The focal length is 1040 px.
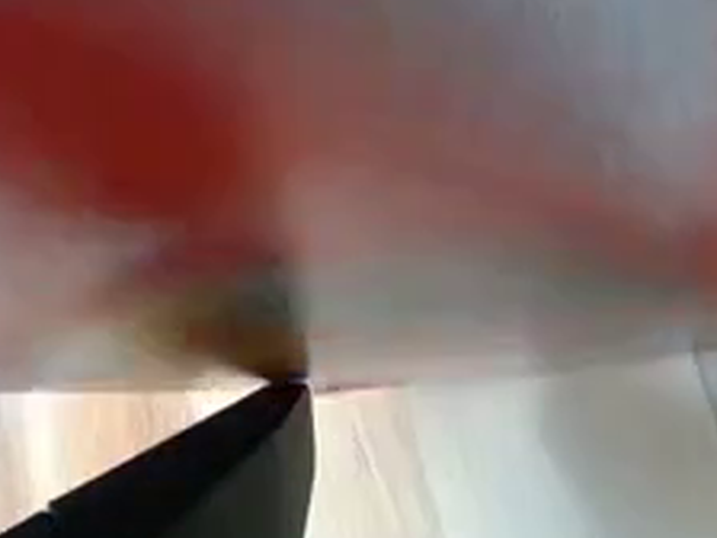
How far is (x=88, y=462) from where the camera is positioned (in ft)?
0.628

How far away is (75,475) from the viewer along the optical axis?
0.194m

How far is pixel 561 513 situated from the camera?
0.124 m

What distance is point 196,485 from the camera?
8.3 centimetres

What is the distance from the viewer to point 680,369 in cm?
11.3

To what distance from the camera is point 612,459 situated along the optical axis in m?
0.119

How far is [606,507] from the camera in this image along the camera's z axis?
0.393 ft

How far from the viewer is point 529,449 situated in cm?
12.7

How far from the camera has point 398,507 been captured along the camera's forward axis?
5.58 inches
